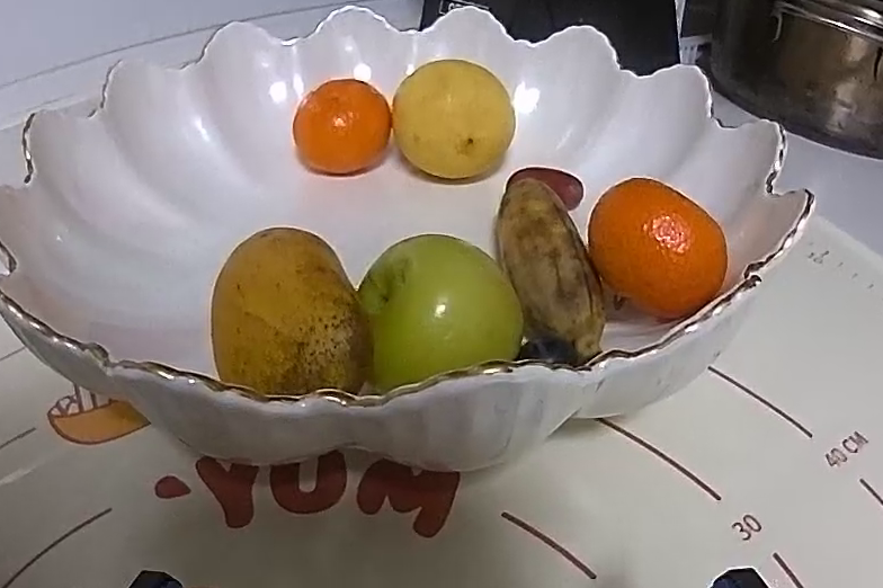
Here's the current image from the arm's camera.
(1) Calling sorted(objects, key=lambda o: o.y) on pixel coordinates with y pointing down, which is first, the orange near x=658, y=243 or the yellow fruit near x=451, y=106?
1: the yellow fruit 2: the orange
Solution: 1
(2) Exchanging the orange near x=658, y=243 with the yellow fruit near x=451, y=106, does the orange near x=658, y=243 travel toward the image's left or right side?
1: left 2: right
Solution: 1
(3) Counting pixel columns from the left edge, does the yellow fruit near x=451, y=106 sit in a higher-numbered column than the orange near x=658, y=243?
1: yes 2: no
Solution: 2
